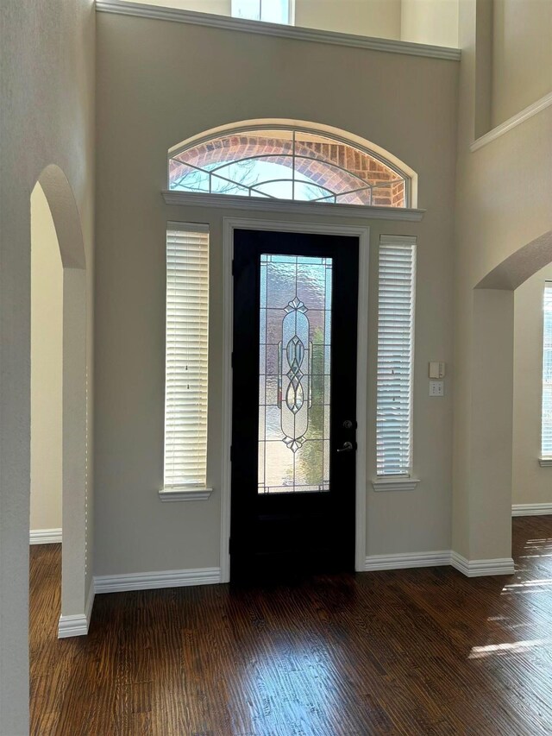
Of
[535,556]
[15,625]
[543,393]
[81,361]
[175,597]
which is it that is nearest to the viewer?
[15,625]

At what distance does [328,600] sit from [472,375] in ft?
5.86

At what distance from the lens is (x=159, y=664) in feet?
9.13

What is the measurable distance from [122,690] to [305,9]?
17.4 feet

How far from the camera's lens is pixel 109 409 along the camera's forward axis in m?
3.59

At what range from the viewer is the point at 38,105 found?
1626 mm

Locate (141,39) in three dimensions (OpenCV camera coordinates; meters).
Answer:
(-0.85, -2.07, 3.55)

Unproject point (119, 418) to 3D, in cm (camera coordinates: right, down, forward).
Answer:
(-100, 33, 360)

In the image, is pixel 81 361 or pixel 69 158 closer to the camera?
pixel 69 158

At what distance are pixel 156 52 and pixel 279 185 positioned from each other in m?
1.12

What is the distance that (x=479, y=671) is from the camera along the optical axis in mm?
2746

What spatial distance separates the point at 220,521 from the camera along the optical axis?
3.75 m

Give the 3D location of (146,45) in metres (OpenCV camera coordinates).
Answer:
(-0.82, -2.04, 3.56)

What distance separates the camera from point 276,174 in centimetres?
390

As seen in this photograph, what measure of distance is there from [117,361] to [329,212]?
1.74m

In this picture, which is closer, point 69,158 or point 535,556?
point 69,158

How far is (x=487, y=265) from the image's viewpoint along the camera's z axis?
3.73 m

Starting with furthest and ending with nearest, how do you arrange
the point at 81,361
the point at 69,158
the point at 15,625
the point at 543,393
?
the point at 543,393 > the point at 81,361 > the point at 69,158 > the point at 15,625

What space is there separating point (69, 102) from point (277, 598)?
2.94 m

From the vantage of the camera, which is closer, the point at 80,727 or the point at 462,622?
the point at 80,727

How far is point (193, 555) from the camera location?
147 inches

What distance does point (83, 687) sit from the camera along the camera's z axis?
258 centimetres

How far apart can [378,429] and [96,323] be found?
2.05 metres
